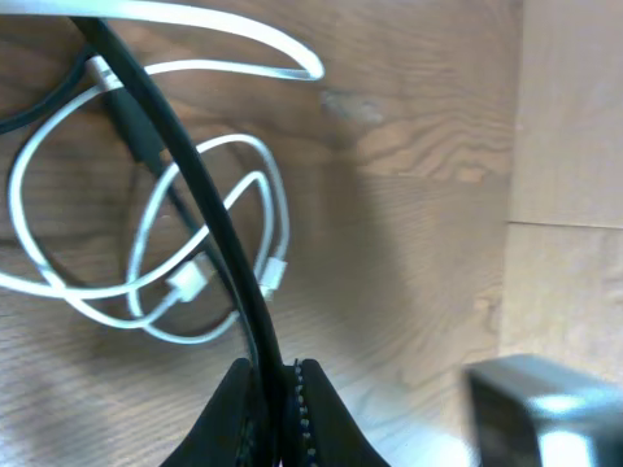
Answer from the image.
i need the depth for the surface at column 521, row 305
approx. 71.6 cm
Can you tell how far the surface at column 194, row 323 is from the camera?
approx. 19.9 cm
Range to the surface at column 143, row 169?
approx. 17.0 cm
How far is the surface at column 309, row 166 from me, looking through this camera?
approx. 26.3 cm
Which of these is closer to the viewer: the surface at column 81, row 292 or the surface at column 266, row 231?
the surface at column 81, row 292
